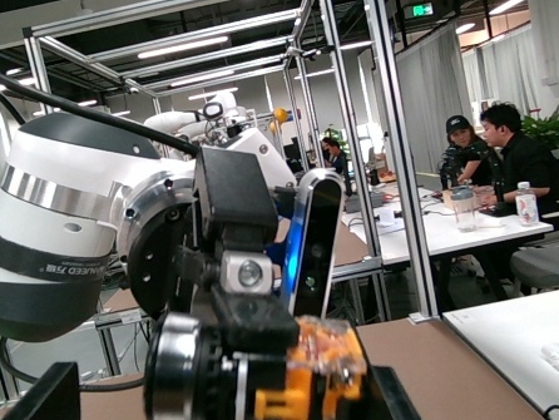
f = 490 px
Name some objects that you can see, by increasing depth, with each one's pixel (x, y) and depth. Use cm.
1. clear plastic bottle: [525, 201]; 218.1 cm
2. clear plastic bottle: [463, 198]; 226.3 cm

